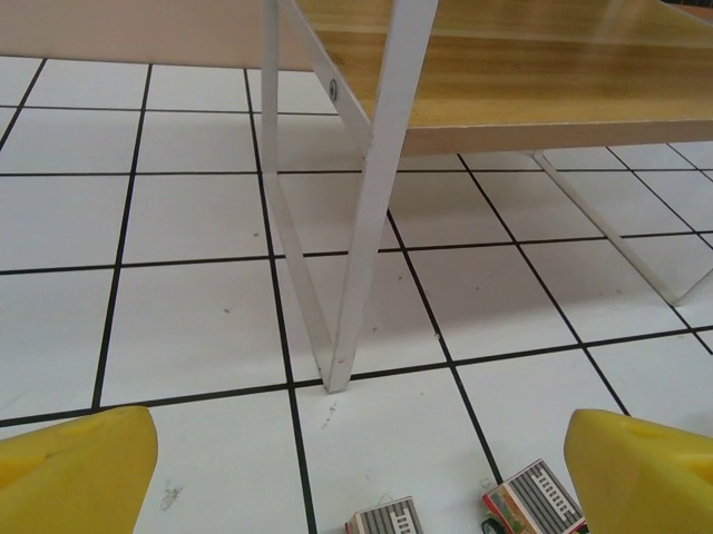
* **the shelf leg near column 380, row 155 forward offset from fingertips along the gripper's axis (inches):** 3
